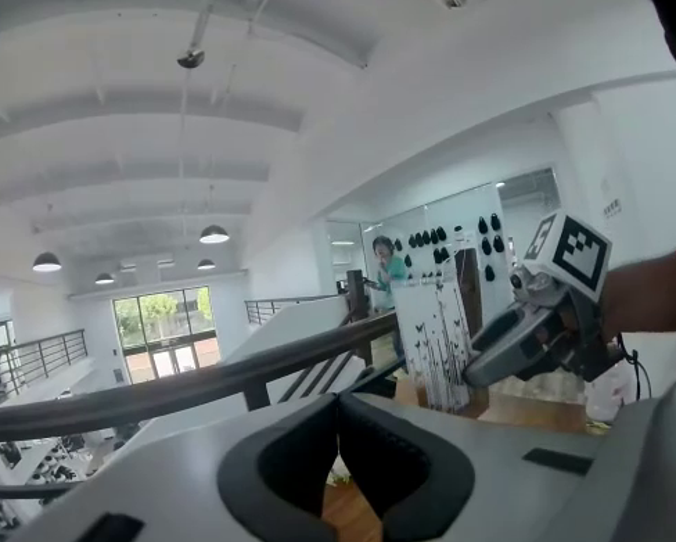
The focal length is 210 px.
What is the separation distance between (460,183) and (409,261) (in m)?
1.669

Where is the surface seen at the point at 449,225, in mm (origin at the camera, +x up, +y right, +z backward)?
(800, 1879, -3304)

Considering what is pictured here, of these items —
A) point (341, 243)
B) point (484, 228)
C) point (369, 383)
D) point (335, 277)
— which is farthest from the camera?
point (341, 243)

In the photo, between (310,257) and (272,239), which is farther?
(272,239)

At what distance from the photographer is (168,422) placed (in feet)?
4.172

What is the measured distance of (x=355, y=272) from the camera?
255.4 centimetres

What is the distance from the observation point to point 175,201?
3.853m

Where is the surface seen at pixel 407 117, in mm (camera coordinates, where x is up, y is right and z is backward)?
(1456, 651, -1709)

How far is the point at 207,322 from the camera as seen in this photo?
561.1 centimetres

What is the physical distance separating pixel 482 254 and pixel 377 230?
7.251 ft

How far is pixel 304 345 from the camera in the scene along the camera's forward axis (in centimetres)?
56.1

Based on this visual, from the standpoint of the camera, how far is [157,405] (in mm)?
308

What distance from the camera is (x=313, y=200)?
2.988 metres

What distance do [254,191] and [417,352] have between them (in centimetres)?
523.0

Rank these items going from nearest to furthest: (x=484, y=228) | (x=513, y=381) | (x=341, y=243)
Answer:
(x=513, y=381) → (x=484, y=228) → (x=341, y=243)

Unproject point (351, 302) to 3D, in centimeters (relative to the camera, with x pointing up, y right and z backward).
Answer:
(-39.7, 16.6, -257.8)

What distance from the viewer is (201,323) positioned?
217.23 inches

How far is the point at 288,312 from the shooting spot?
82.86 inches

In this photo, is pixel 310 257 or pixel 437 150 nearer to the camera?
pixel 437 150

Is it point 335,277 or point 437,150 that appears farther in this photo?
point 335,277

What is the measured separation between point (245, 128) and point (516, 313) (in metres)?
3.812

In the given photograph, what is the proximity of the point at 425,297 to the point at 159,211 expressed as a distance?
5.565m

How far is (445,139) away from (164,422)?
3.457m
